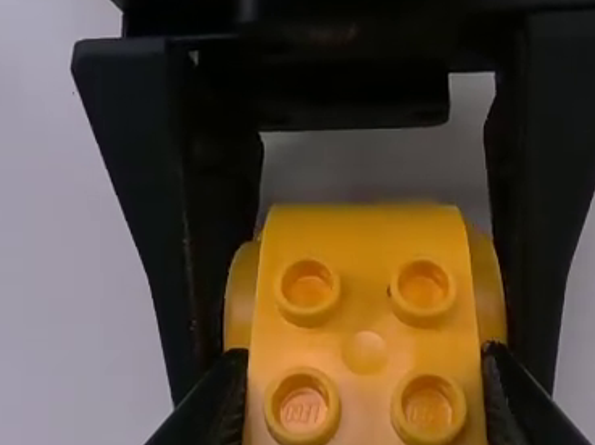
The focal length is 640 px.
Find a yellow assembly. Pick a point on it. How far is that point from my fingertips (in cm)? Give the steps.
Where the fingertips would meet: pixel (364, 382), depth ≈ 9.5 cm
Yellow assembly: pixel (363, 308), depth ≈ 9.0 cm
Forward = object depth - fingertip depth = 9.0 - 9.5 = -0.5 cm
Right of the fingertips ≈ 0.0 cm
Down from the fingertips ≈ -1.3 cm
Straight-line distance = sqrt(forward^2 + right^2 + down^2) = sqrt((-0.5)^2 + 0.0^2 + (-1.3)^2) = 1.4 cm
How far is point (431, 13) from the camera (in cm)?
10.5
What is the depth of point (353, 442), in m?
0.079
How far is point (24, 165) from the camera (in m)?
0.185
